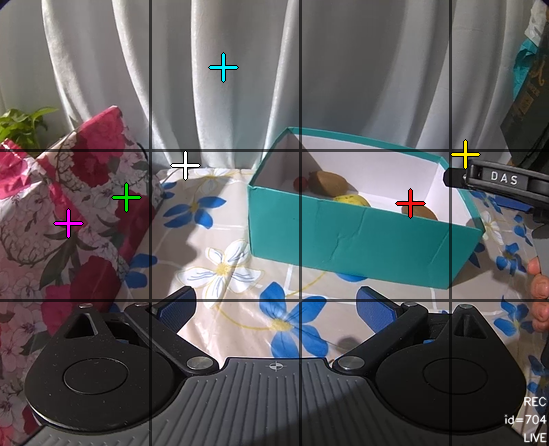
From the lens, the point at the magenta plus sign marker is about 0.226 meters away.
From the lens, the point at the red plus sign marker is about 0.388 meters away.
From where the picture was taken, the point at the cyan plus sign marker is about 0.365 meters away.
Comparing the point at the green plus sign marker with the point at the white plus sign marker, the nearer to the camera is the point at the green plus sign marker.
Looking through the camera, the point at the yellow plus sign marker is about 0.493 meters away.
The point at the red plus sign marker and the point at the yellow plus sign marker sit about 0.305 meters from each other.
